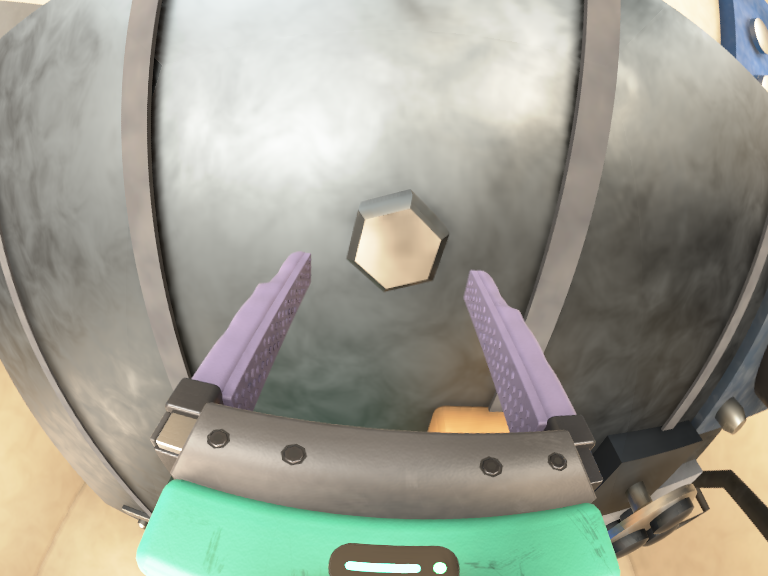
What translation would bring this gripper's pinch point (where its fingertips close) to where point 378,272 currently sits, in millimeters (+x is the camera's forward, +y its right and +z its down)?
(44, -6, -4)

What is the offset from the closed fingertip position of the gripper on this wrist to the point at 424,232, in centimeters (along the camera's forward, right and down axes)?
(3.1, 2.2, -2.8)

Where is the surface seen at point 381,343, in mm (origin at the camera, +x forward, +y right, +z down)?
(275, -2, 47)

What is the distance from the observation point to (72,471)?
223.7 centimetres

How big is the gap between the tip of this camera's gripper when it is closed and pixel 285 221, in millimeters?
104

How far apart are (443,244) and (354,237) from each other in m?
0.057

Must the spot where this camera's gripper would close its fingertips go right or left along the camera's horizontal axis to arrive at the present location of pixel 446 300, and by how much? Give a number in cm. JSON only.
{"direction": "right", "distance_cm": 4.6}

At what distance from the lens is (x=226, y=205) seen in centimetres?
22.2

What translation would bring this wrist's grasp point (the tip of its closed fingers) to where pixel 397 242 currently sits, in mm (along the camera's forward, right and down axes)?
(34, 5, -22)

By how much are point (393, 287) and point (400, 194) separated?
2.42 inches

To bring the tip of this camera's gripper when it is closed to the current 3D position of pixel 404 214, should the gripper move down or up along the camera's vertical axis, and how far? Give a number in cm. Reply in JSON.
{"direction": "up", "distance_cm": 3.8}

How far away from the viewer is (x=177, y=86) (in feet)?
0.584

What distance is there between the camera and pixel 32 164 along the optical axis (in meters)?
0.191

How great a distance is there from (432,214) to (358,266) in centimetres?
5.9

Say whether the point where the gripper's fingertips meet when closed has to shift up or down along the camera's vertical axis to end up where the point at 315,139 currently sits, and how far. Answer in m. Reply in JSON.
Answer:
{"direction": "up", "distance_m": 0.093}

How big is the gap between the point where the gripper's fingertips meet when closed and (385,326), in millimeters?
106

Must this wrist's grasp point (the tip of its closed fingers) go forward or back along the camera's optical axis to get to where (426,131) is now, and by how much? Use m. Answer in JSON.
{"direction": "forward", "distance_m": 0.030}

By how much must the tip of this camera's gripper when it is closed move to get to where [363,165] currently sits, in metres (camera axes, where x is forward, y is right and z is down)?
(0.041, -0.017, -0.076)

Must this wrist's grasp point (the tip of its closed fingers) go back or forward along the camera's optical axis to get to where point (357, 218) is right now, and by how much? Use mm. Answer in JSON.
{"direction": "forward", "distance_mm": 34}

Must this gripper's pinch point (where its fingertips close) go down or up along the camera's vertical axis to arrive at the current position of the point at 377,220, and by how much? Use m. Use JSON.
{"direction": "up", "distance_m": 0.035}
